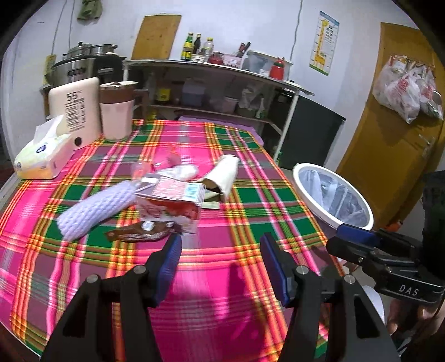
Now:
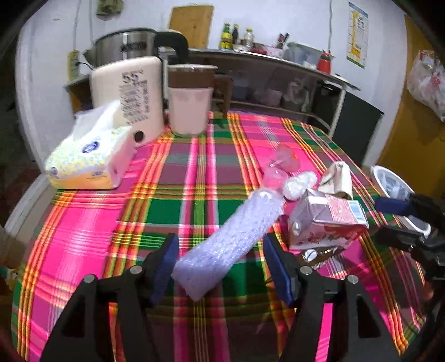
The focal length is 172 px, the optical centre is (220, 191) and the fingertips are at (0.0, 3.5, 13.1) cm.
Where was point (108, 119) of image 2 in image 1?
[54, 129]
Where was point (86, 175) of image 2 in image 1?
[37, 168]
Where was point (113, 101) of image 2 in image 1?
[59, 115]
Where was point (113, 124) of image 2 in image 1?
[56, 132]
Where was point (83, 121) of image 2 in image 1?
[39, 130]
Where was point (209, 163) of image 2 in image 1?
[116, 161]
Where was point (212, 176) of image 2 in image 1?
[113, 170]
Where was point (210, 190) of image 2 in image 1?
[106, 180]
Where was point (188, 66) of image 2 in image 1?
[115, 84]
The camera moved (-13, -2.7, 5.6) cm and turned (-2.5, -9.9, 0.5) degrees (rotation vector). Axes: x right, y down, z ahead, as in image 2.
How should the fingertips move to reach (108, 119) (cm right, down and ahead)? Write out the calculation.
Same point in image 1: (54, 129)
Lens distortion: too large to triangulate
Depth ~ 18.5 cm
Right of the camera ~ -15.5 cm
Down from the camera ~ -9.9 cm
Offset = (right, down, depth) - fingertips = (-15.5, -9.9, 18.5) - (0.0, 3.5, 13.1) = (-15.5, -13.4, 5.4) cm
If I closed now, would that point be between the fingertips? no
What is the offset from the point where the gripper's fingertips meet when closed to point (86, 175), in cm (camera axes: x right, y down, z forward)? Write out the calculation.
Same point in image 1: (37, 168)
Lens distortion: too large to triangulate
Depth ~ 16.7 cm
Right of the camera ~ -16.8 cm
Down from the camera ~ -2.0 cm
Offset = (right, down, depth) - fingertips = (-16.8, -2.0, 16.7) - (0.0, 3.5, 13.1) = (-16.8, -5.5, 3.6) cm
If I closed now, would that point be between the fingertips? no
